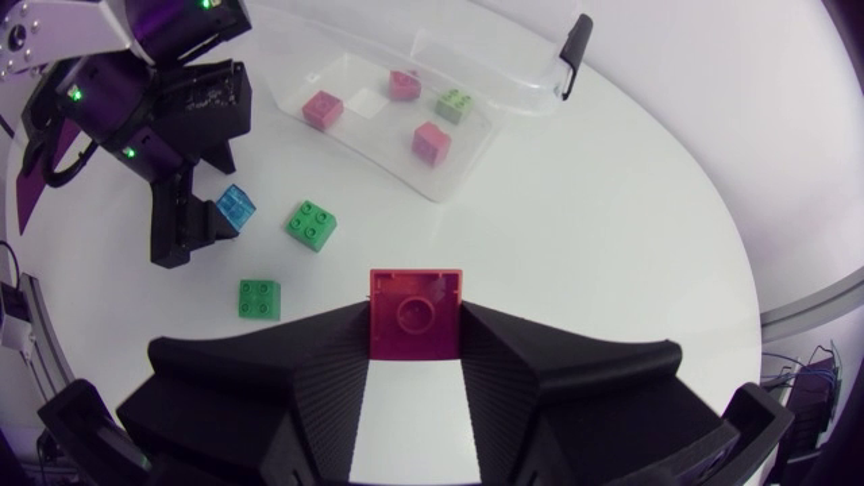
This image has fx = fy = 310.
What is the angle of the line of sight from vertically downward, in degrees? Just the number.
22
